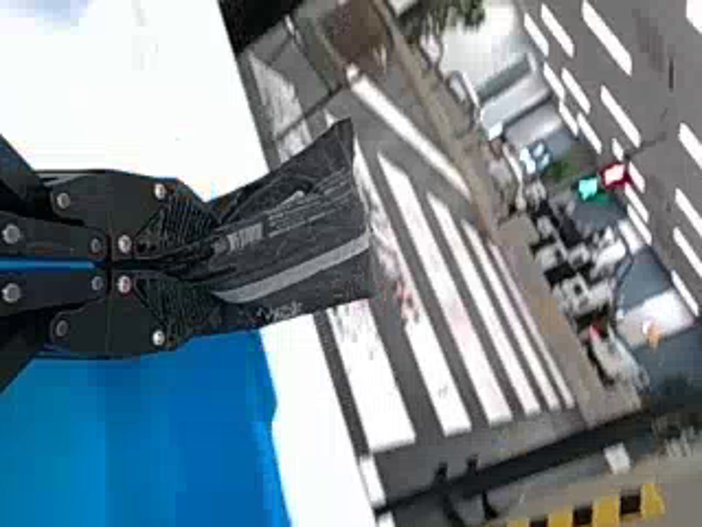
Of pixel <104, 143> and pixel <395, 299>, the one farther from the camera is pixel <395, 299>.
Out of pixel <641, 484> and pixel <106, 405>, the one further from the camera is pixel <641, 484>.
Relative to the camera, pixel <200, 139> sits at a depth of 51 cm.
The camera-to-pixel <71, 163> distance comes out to 35 cm.
